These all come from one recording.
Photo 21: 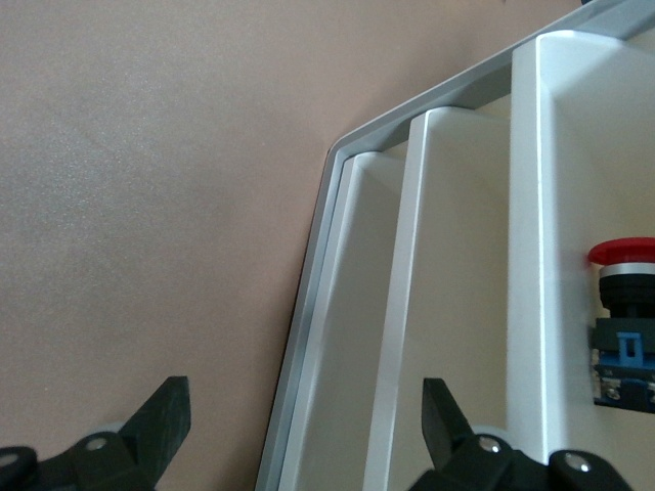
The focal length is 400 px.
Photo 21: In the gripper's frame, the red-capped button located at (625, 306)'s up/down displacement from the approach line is 3.6 cm up.
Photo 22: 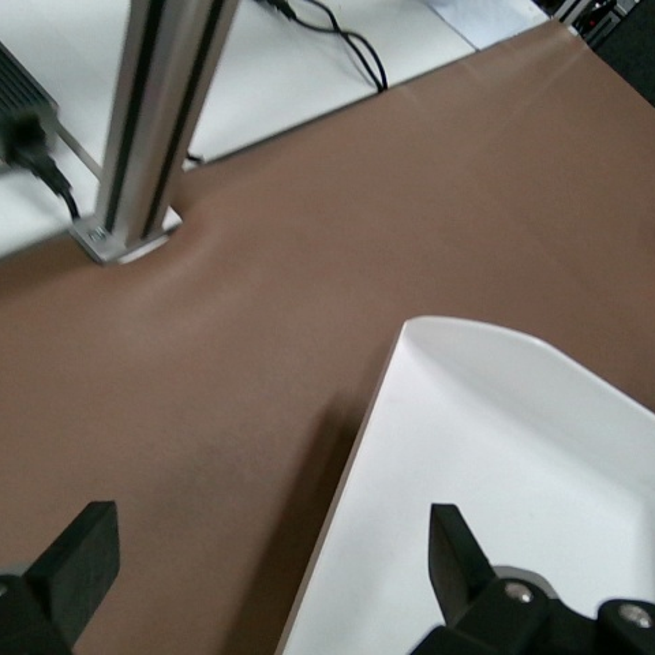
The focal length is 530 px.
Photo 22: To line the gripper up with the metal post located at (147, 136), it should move 8.6 cm left and 16.6 cm up.
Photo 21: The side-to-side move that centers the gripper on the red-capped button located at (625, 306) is 14.2 cm right.
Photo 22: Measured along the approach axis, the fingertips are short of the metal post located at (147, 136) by 16.8 cm.
